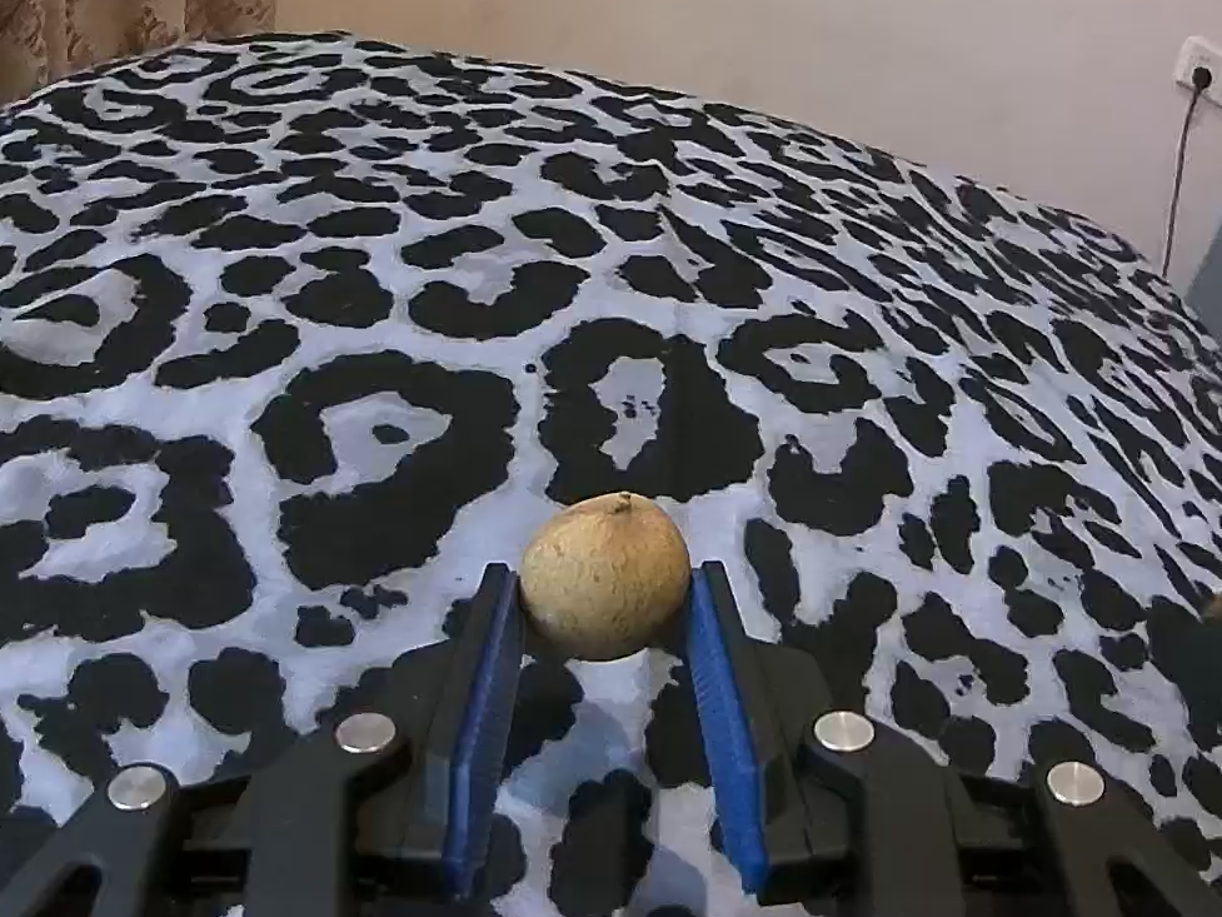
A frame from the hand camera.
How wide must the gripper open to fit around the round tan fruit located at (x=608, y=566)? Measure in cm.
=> 2.7
